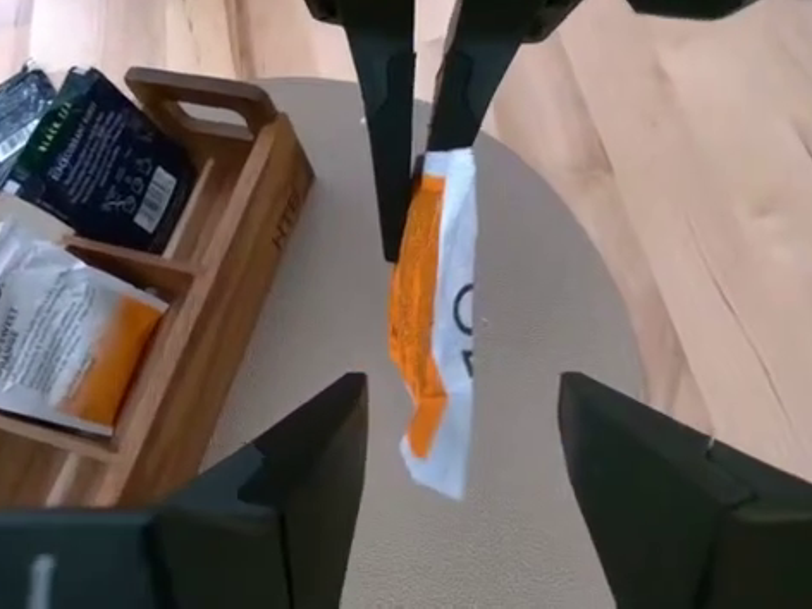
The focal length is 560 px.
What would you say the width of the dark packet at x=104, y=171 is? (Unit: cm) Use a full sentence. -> Edge to edge, the dark packet at x=104, y=171 spans 7.1 centimeters.
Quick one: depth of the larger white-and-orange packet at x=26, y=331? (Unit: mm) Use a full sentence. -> Along the camera's viewing axis, the larger white-and-orange packet at x=26, y=331 is 211 millimeters out.
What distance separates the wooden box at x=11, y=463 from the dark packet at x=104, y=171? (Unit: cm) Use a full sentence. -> The 3D distance between the wooden box at x=11, y=463 and the dark packet at x=104, y=171 comes to 12.8 centimeters.
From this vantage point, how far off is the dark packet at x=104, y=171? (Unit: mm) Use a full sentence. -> In camera coordinates, the dark packet at x=104, y=171 has a depth of 239 millimeters.
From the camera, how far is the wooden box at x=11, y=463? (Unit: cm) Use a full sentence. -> The estimated depth of the wooden box at x=11, y=463 from the camera is 22.8 centimeters.
